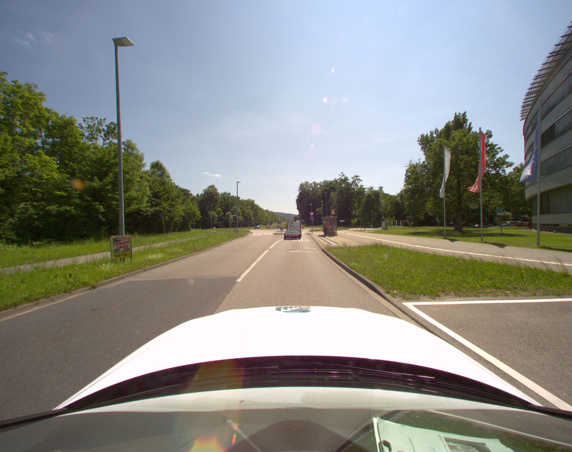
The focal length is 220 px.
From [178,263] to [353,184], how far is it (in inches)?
3040

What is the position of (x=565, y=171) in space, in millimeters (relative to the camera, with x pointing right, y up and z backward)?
(26669, 5117, -20078)

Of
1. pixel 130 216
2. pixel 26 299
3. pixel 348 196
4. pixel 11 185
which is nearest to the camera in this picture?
pixel 26 299

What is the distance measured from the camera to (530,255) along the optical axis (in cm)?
818

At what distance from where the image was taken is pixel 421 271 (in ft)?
19.2

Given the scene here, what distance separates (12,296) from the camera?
177 inches

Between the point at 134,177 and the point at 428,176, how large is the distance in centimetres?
3185

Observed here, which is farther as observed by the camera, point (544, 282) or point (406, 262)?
point (406, 262)

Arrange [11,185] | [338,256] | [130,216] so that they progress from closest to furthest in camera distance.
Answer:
[338,256] → [11,185] → [130,216]

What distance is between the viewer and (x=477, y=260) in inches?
269

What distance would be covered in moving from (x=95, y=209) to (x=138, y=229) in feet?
30.7

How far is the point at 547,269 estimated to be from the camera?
19.2 feet

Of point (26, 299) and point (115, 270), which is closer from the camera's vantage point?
point (26, 299)

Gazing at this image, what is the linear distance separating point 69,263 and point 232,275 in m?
5.69

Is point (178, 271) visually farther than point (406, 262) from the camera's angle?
Yes

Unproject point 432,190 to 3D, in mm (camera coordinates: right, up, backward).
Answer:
(18291, 4380, -26685)

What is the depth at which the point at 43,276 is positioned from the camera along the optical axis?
5995mm

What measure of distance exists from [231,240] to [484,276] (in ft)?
72.4

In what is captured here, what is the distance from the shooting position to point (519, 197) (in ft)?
139

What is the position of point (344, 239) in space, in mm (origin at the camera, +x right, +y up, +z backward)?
(5429, -1245, -19726)

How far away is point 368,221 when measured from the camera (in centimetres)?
7223

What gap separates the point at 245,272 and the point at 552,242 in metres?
17.1

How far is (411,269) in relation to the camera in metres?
6.17
